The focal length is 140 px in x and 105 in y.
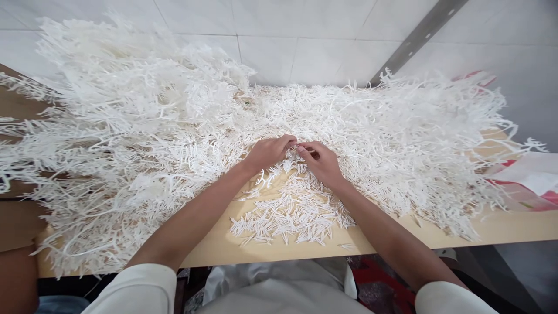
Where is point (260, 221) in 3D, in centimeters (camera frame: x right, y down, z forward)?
(-2.4, 17.1, 27.9)

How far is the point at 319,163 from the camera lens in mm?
278

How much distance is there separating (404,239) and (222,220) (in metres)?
0.324

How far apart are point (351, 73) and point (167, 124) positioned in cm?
55.6

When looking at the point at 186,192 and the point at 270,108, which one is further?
the point at 270,108

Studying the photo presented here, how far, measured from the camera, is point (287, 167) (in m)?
0.300

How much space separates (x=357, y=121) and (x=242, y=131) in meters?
0.282

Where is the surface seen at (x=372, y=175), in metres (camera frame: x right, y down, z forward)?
(0.234, 0.056, 0.325)

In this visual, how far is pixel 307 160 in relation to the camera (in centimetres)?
28.8

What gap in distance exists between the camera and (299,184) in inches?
12.40

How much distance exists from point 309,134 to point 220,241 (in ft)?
1.201

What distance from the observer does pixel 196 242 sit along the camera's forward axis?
235 mm

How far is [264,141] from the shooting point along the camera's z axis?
283mm

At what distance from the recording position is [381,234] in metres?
0.241

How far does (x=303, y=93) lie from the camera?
0.438 meters

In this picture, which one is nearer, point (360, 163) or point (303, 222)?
point (303, 222)

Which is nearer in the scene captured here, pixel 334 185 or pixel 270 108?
pixel 334 185

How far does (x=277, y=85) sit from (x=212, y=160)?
390 mm

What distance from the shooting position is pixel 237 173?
0.280m

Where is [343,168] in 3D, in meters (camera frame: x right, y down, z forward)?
(0.172, 0.038, 0.336)

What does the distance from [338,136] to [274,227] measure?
31.5cm
